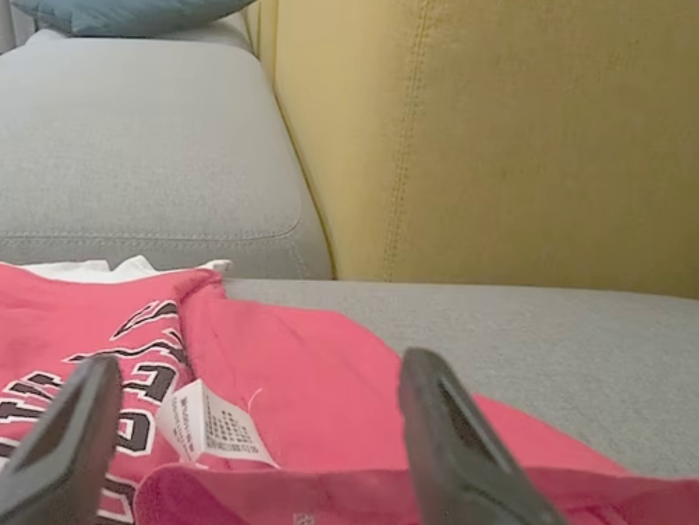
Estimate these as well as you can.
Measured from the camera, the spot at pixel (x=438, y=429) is 4in away.
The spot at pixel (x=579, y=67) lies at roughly 20in from the camera.
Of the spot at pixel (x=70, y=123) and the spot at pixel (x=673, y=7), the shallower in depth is the spot at pixel (x=673, y=7).
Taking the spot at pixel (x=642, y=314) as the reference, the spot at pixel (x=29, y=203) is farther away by 5in.
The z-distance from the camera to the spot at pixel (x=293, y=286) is 17in.
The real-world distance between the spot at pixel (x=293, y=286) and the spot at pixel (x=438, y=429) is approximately 14in.
